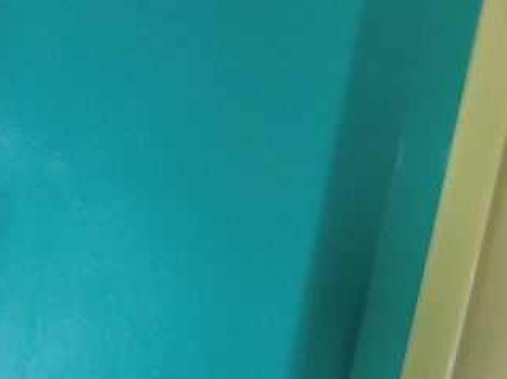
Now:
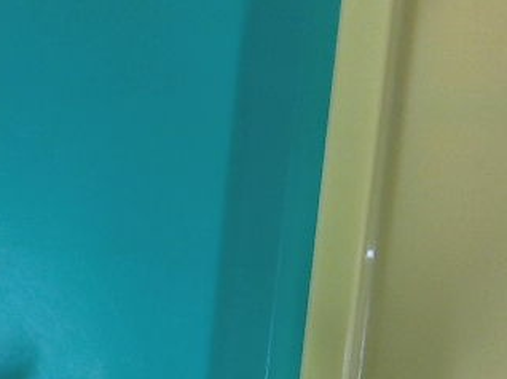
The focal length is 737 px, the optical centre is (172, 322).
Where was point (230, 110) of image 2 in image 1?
[347, 54]
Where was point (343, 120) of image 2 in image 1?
[482, 70]
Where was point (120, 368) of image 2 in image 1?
[201, 321]
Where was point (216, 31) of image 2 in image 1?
out of view
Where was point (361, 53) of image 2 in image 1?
out of view
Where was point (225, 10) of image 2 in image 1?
out of view
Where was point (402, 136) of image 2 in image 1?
out of view
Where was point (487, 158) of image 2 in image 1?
out of view
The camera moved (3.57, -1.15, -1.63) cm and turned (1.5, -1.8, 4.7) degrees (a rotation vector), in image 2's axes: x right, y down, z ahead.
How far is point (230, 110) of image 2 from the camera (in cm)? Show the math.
Same point in image 1: (347, 54)
Lens distortion: small
Corrected for the turn = (347, 54) rotated by (-1.5, 1.8, -4.7) degrees = (348, 59)
Parallax in x = 348 − 230 = 118 px
Pixels from centre = 348 − 172 = 176 px
Depth = (focal length × move right − pixels from centre × move ahead) ÷ parallax = (737 × 3.57 − 176 × (-1.63)) ÷ 118 = (2631.09 − (-286.88)) ÷ 118 = 2917.97 ÷ 118 = 24.7 cm
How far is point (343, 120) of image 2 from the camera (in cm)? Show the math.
Same point in image 1: (482, 70)
Lens distortion: small
Corrected for the turn = (482, 70) rotated by (-1.5, 1.8, -4.7) degrees = (485, 63)
Parallax in x = 485 − 343 = 142 px
Pixels from centre = 485 − 172 = 313 px
Depth = (focal length × move right − pixels from centre × move ahead) ÷ parallax = (737 × 3.57 − 313 × (-1.63)) ÷ 142 = (2631.09 − (-510.19)) ÷ 142 = 3141.28 ÷ 142 = 22.1 cm
